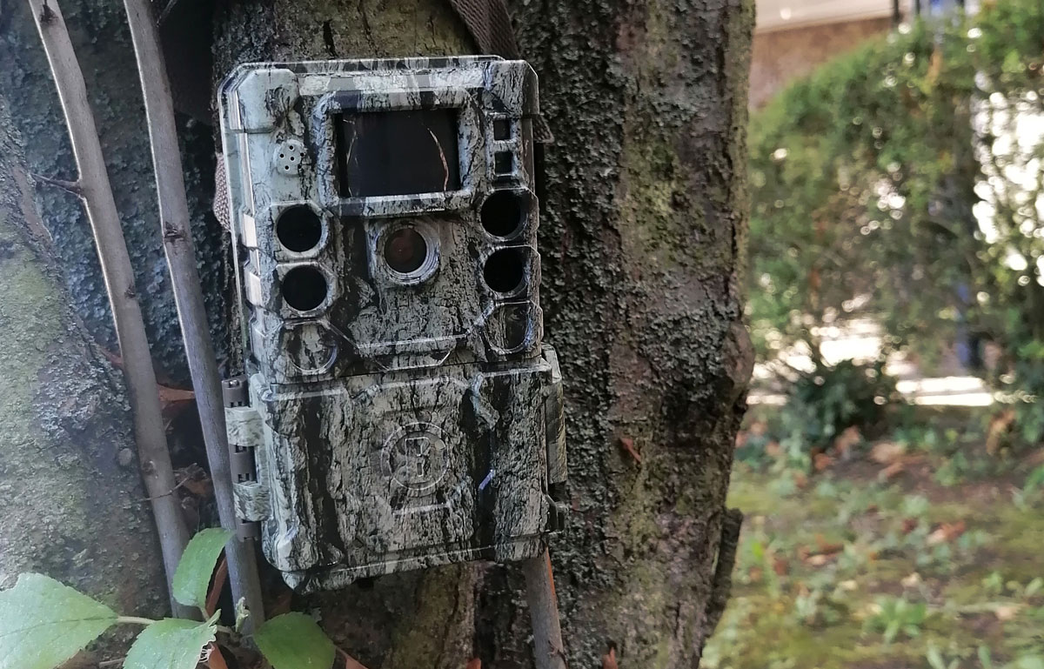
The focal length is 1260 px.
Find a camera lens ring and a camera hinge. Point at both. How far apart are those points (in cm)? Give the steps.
Camera lens ring: pixel (408, 251), depth ≈ 35.0 cm
Camera hinge: pixel (244, 458), depth ≈ 36.7 cm
Gap in the image plane ≈ 7.7 cm
Depth gap = 36.7 − 35.0 = 1.7 cm
Total distance = √(gap in the image plane² + depth gap²) = √(7.7² + 1.7²) = 7.9 cm
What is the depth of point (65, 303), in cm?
38.7
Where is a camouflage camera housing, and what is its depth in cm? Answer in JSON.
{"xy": [391, 315], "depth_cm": 34.8}
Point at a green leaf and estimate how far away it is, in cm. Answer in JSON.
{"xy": [198, 567], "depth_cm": 36.8}
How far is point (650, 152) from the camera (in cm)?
45.6
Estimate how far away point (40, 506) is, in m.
0.377
